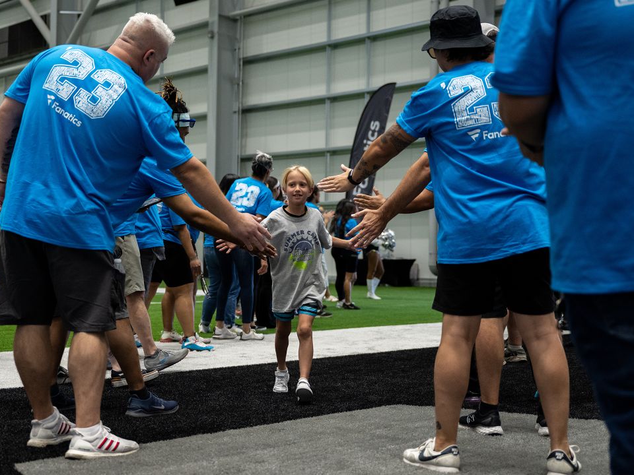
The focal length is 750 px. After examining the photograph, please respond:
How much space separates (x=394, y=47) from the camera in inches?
789

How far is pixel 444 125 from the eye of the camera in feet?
10.3

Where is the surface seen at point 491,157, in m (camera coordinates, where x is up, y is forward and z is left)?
(0.33, 3.10, -0.71)

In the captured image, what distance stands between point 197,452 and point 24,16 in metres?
27.1

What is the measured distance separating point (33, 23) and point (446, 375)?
26.2m

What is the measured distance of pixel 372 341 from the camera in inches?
299

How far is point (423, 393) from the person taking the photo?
15.4 feet

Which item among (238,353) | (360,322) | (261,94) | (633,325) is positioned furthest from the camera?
(261,94)

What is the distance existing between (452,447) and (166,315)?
490 cm

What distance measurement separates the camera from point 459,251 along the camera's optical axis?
3073mm

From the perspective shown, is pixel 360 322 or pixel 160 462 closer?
pixel 160 462

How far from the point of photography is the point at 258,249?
3.61 metres

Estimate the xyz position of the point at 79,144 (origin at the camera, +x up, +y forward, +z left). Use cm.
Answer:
(39, 309, 99)

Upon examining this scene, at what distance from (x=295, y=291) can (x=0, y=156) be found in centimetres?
212

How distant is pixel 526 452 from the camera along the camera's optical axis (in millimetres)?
3289

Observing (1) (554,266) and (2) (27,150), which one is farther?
(2) (27,150)

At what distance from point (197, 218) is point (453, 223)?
1.28 meters

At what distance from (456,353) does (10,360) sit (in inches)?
158

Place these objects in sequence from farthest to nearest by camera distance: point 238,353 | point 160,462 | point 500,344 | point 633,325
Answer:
point 238,353 > point 500,344 > point 160,462 > point 633,325

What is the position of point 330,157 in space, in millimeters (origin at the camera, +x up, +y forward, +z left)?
(2246, 21138, -374)

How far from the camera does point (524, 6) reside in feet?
5.38

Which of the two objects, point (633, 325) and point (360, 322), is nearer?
point (633, 325)

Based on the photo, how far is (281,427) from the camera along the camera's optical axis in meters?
3.67
